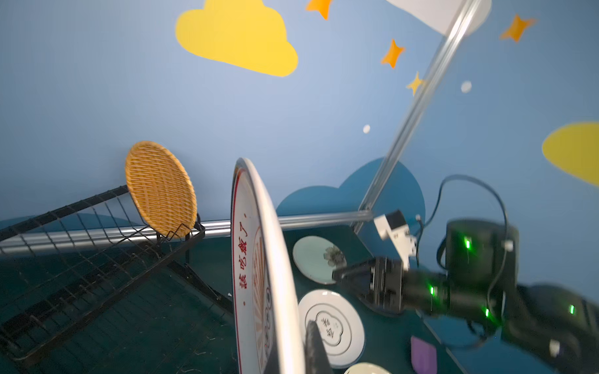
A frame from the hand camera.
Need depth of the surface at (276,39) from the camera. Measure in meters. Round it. 0.51
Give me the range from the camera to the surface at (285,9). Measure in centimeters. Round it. 49
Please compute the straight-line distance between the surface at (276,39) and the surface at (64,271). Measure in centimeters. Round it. 70
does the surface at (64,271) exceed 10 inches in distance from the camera yes
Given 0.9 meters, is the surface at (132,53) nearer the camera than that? yes
